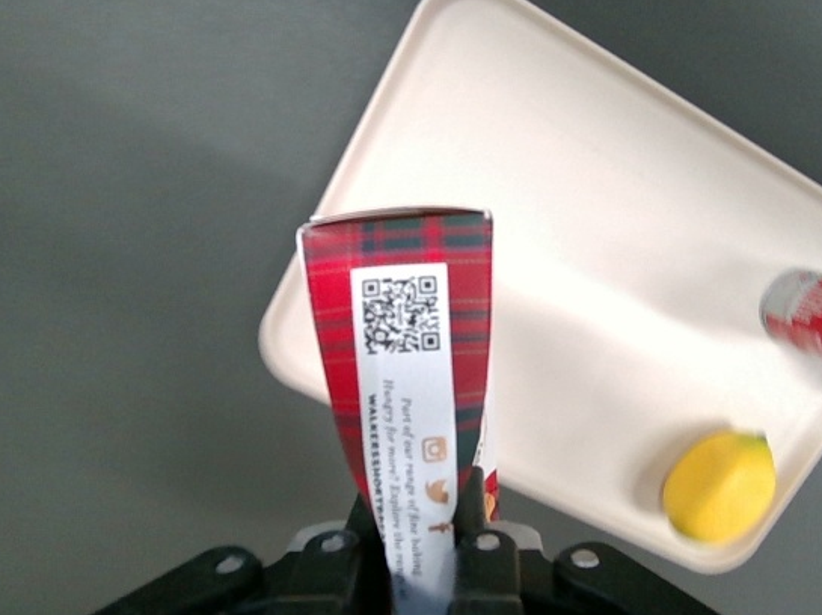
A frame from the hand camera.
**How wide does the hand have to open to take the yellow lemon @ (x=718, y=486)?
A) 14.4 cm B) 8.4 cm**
B

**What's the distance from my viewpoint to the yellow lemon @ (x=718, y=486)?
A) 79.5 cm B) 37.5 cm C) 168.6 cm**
B

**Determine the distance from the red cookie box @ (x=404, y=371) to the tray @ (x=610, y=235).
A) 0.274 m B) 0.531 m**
A

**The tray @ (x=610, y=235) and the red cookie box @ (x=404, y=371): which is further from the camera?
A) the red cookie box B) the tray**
B

